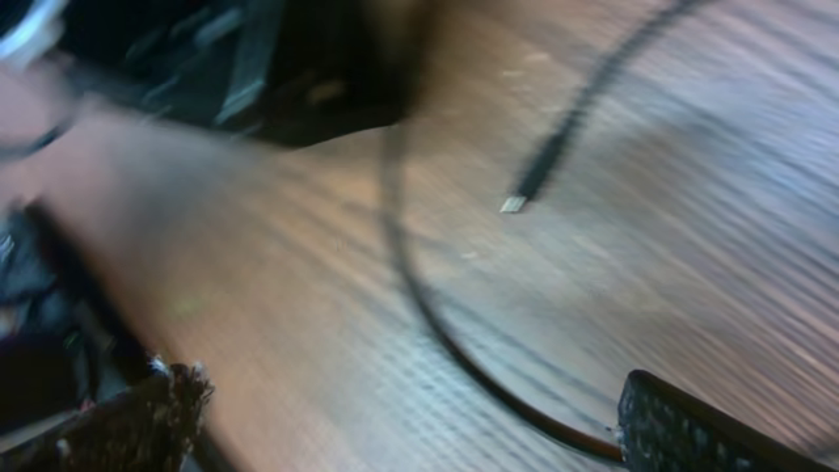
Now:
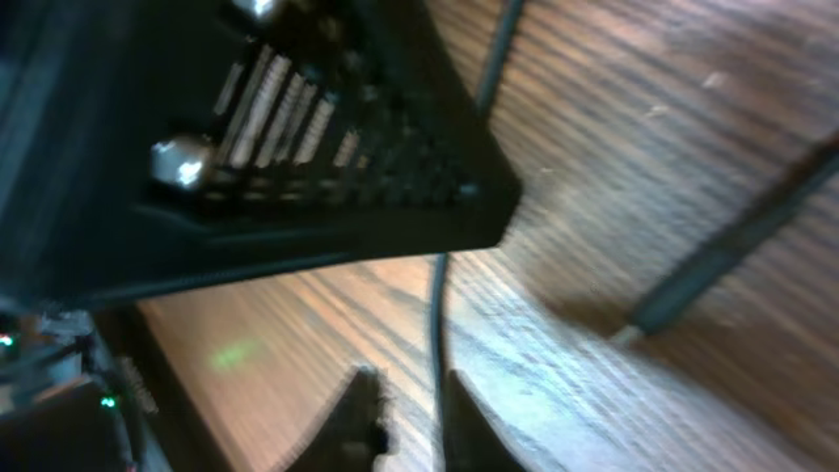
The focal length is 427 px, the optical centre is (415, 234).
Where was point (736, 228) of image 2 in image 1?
[557, 137]
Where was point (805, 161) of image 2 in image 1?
[586, 99]
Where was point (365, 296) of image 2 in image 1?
[331, 211]
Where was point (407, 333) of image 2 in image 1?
[363, 233]
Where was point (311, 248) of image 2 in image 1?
[334, 110]
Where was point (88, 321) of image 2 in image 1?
[44, 269]
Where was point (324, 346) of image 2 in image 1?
[294, 257]
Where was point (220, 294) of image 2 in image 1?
[196, 230]
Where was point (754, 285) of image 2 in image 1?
[566, 167]
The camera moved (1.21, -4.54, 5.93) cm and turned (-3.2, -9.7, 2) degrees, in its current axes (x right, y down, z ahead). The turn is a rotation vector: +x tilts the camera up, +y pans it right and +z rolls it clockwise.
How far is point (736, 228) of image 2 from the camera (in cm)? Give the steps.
In image 1: (557, 137)
Lens distortion: small
Corrected for the turn = (557, 137) rotated by (3.2, 9.7, -2) degrees = (642, 96)
Shift in y = 96 − 228 = -132 px
Pixels from centre = 96 − 234 = -138 px
Depth = (focal length × move down − pixels from centre × move ahead) ÷ shift = (427 × (-4.54) − (-138) × 5.93) ÷ (-132) = (-1938.58 − (-818.34)) ÷ (-132) = -1120.24 ÷ (-132) = 8.5 cm
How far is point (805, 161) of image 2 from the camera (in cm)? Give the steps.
In image 1: (586, 99)
Lens distortion: small
Corrected for the turn = (586, 99) rotated by (3.2, 9.7, -2) degrees = (676, 51)
Shift in x = 676 − 805 = -129 px
Pixels from centre = 676 − 415 = 261 px
Depth = (focal length × move right − pixels from centre × move ahead) ÷ shift = (427 × 1.21 − 261 × 5.93) ÷ (-129) = (516.67 − 1547.73) ÷ (-129) = -1031.06 ÷ (-129) = 8.0 cm
